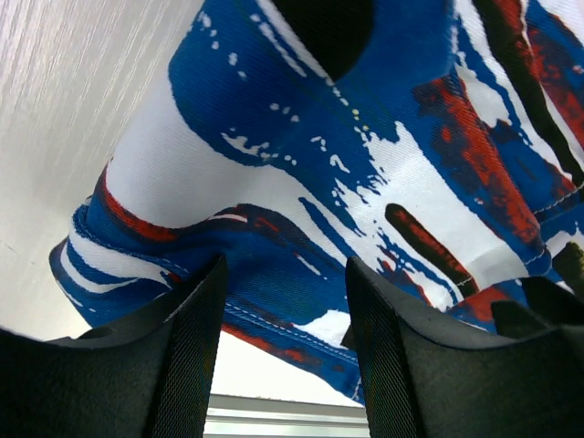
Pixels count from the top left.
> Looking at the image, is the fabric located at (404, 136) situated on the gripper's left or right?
Right.
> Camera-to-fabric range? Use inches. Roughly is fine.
About 6 inches.
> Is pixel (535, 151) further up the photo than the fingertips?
Yes.
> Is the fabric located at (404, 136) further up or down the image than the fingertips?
Up.
